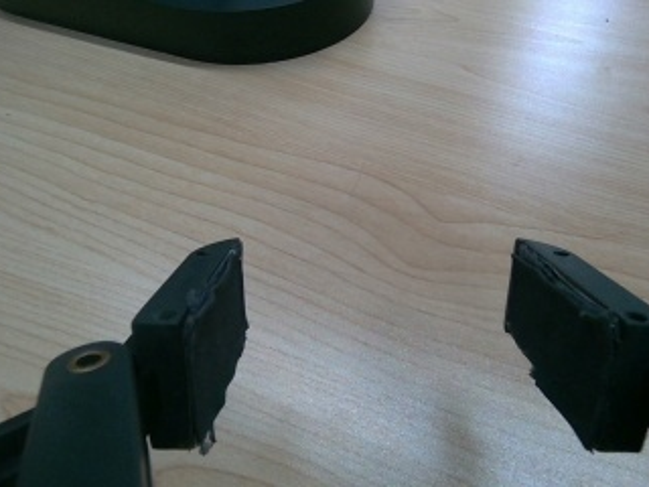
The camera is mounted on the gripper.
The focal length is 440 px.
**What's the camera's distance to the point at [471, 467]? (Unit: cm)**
12.0 centimetres

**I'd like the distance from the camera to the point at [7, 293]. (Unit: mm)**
162 millimetres

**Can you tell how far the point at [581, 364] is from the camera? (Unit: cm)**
7.2 centimetres

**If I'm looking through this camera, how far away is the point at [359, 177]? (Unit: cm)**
18.7 centimetres

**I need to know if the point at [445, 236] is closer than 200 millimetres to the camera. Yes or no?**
Yes

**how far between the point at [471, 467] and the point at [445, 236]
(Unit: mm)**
80 millimetres

